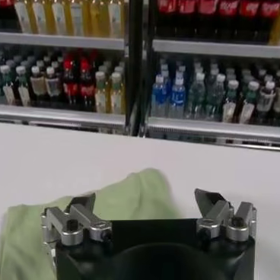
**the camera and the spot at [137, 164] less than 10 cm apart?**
Nope.

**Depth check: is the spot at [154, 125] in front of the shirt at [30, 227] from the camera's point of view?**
Nope.

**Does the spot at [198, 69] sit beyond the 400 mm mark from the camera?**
Yep.

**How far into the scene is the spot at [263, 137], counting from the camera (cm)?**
It's 102.6 cm away.

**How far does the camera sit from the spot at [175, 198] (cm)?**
25.7 cm, roughly.

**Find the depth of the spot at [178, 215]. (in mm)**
About 242 mm.

